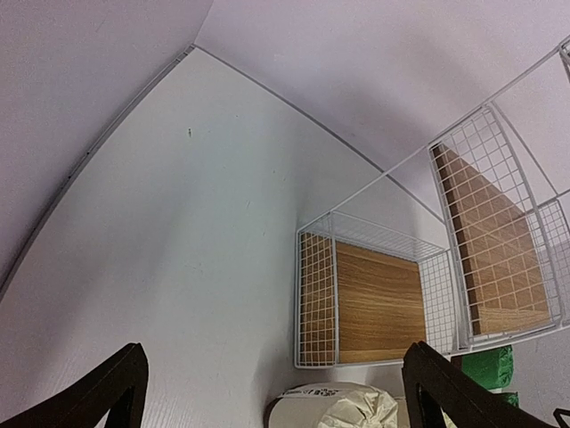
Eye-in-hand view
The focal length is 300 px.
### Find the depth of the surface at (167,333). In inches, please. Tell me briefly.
Depth: 11.9 in.

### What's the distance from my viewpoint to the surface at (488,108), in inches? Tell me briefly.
8.5 in from the camera.

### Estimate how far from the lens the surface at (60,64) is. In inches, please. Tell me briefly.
6.9 in.

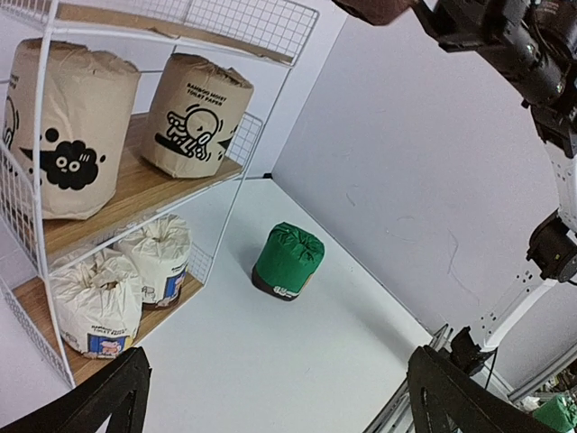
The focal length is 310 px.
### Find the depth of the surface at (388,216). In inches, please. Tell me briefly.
Depth: 31.7 in.

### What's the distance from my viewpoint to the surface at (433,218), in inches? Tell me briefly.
28.4 in from the camera.

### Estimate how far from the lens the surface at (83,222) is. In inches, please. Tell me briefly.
8.7 in.

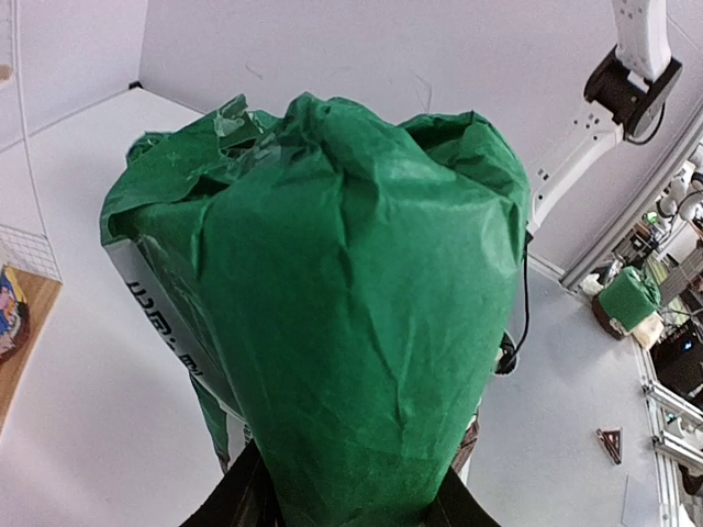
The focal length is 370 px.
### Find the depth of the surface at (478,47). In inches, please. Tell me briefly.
Depth: 20.0 in.

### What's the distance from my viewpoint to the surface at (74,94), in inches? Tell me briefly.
22.3 in from the camera.

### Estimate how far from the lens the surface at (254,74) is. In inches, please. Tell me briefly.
25.6 in.

